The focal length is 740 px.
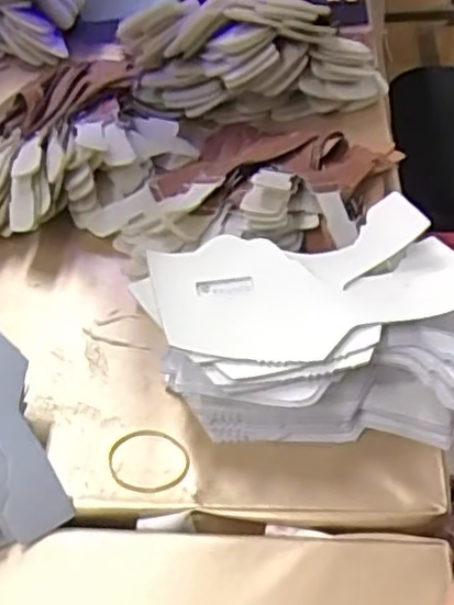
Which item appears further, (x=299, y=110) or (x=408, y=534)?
(x=299, y=110)

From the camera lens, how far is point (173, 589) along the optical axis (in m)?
0.378

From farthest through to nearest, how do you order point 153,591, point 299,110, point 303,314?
point 299,110, point 303,314, point 153,591

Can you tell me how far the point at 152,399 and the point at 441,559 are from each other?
0.197 m

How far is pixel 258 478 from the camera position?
0.420 m

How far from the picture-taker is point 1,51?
0.794 m

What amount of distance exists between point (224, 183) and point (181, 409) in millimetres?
164

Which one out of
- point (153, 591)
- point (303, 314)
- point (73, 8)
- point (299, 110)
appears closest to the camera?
point (153, 591)

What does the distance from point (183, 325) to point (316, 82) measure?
322mm

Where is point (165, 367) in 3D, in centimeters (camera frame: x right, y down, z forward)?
(-3.6, 3.8, 42.9)

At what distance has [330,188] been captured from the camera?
51.7 centimetres

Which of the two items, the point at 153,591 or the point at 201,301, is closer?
the point at 153,591

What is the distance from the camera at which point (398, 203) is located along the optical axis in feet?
1.564

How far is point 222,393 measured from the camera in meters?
0.405

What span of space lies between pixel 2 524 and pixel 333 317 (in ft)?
0.718

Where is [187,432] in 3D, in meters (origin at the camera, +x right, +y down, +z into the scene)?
(-0.024, 0.079, 0.442)

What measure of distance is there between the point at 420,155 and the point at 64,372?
34.46 inches

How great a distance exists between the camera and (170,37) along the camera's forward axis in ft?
2.108

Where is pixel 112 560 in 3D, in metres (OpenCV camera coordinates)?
(-0.063, 0.142, 0.393)

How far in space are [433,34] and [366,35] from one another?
145.8 centimetres

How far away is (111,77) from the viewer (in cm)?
66.4

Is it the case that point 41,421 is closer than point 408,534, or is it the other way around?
point 408,534

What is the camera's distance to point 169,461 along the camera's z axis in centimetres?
42.6
